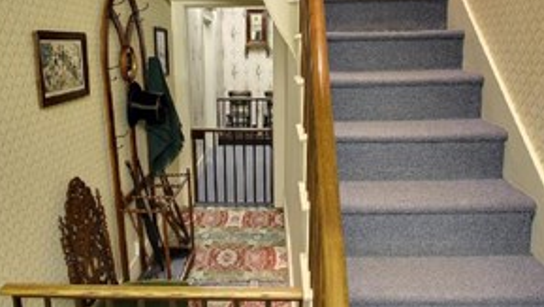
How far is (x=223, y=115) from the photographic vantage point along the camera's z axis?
779cm

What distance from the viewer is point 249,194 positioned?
5568 mm

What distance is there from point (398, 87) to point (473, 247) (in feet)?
2.48

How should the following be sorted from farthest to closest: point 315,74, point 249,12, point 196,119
1. point 249,12
2. point 196,119
3. point 315,74

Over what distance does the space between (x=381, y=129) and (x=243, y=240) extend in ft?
7.54

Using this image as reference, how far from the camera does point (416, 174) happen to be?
190cm

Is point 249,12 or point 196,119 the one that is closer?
point 196,119

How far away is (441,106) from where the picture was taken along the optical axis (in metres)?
2.10

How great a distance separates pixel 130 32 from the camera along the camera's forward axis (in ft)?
9.97

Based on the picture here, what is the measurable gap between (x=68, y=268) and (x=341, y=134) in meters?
1.40

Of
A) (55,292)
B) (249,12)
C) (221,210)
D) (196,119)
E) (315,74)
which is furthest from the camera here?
(249,12)

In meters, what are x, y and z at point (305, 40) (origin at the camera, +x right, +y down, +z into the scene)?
(0.14, -0.47, 1.87)

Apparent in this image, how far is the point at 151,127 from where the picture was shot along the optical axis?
3318 mm

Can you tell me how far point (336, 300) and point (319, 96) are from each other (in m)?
0.55

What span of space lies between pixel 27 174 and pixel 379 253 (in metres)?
1.42

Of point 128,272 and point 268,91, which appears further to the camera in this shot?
point 268,91

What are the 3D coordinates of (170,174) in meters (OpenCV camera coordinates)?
(-0.89, 0.17, 4.00)

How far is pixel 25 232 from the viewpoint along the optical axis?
72.1 inches

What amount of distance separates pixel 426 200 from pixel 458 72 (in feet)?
2.72

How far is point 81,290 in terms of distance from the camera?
1.56m

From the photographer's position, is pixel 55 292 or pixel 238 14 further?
pixel 238 14

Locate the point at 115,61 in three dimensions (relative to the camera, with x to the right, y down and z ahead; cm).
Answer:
(-99, -59, 289)

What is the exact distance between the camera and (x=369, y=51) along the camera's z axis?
2.25 m
